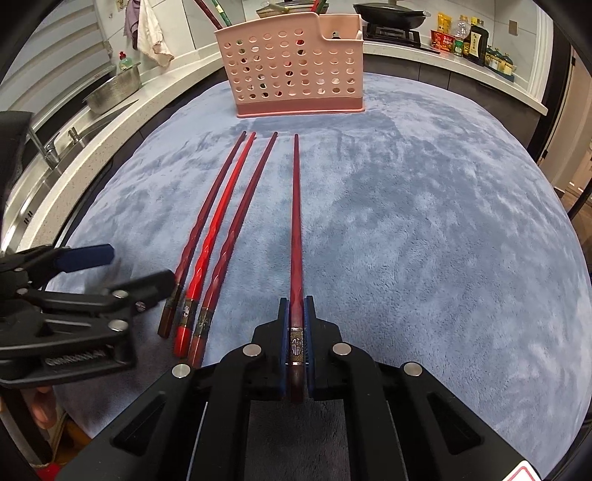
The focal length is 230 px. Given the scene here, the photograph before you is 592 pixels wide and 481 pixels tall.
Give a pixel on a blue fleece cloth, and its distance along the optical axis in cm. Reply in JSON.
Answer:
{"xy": [425, 221], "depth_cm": 15.0}

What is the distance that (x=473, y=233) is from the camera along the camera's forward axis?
13.8 cm

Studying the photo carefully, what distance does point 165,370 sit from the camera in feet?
0.378

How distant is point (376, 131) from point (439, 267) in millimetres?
168

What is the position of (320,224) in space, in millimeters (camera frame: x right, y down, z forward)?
(17, -17, 162)

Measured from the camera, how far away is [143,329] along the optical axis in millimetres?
132

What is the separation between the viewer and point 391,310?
122mm

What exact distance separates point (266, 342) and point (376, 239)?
0.102m

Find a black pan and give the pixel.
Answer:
(389, 16)

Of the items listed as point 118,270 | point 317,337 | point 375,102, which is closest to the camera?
point 317,337

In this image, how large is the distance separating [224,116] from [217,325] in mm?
312

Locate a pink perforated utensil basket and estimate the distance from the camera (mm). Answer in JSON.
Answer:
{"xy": [296, 70], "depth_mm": 219}

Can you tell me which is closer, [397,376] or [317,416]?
[397,376]

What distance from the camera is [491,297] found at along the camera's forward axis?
11.1 centimetres

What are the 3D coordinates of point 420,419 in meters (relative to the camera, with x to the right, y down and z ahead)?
(0.033, 0.045, 0.041)

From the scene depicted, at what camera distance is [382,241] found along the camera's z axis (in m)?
0.148

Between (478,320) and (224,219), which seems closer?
(478,320)

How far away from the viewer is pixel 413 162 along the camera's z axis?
185mm

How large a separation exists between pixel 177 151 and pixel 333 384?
313 mm

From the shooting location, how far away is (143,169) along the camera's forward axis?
25.2cm
